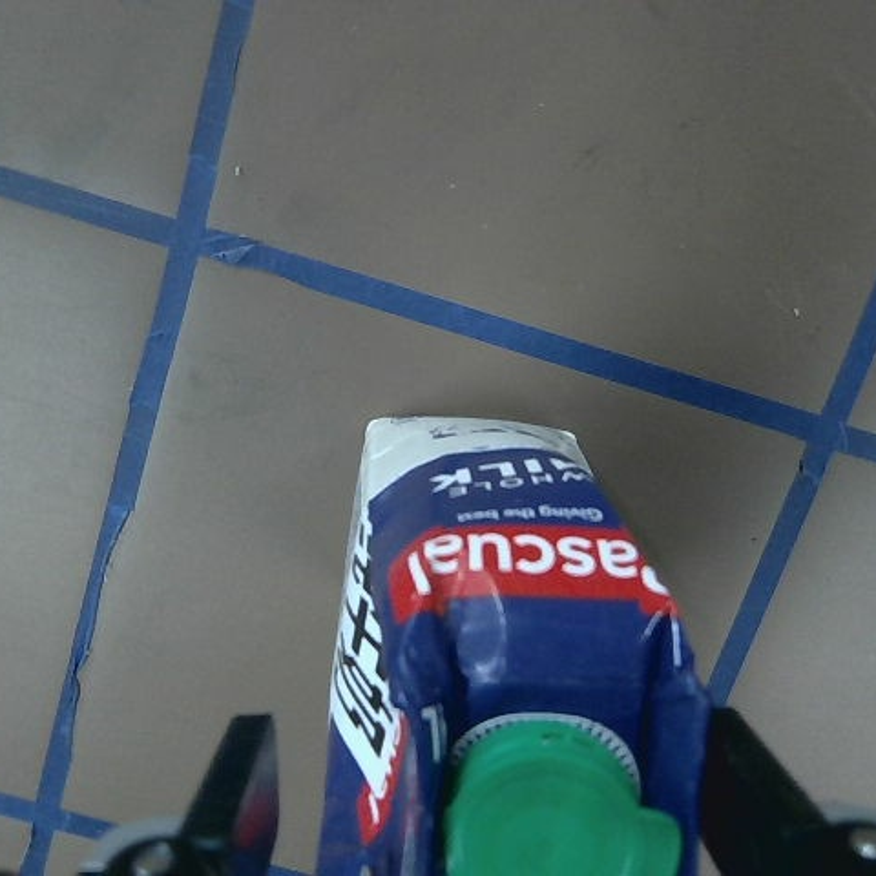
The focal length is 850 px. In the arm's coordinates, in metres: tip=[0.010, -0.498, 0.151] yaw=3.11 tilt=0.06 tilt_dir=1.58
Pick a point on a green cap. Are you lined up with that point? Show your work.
Green cap: pixel (542, 803)
Where the gripper would land: (481, 745)
Error right in the image ≈ 0.007 m
Error up in the image ≈ 0.010 m (measured in the arm's xy plane; from this camera angle, the point appears below the landing spot)
Image right, in the arm's axes = (cos(yaw), sin(yaw)) = (cos(3.11), sin(3.11)) = (-1.000, 0.032)
Image up, in the arm's axes = (-sin(yaw), cos(yaw)) = (-0.032, -1.000)
Move = error right · image right + error up · image up = 0.007 · (-1.000, 0.032) + 0.010 · (-0.032, -1.000) = (-0.007, -0.010) m
New position = tip + move = (0.010, -0.498) + (-0.007, -0.010) = (0.003, -0.508) m
Length of the move = √((-0.007)² + (-0.010)²) = 0.012 m
Lined up (within 0.02 m)? 0.012 < 0.02, so yes
